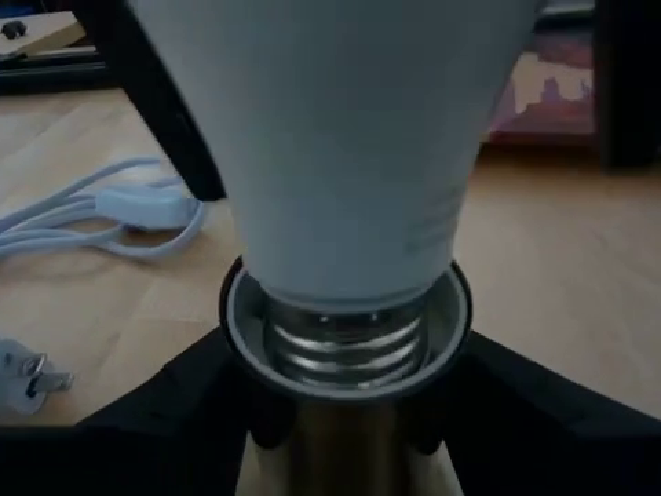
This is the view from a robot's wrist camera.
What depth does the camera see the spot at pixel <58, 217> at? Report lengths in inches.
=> around 9.1 in
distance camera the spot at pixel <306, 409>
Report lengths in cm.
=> around 6.9 cm
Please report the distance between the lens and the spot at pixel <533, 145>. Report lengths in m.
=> around 0.263 m
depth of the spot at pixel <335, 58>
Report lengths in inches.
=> around 1.5 in
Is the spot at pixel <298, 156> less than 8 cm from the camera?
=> yes
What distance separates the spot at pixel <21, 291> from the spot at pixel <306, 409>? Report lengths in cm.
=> around 18.8 cm
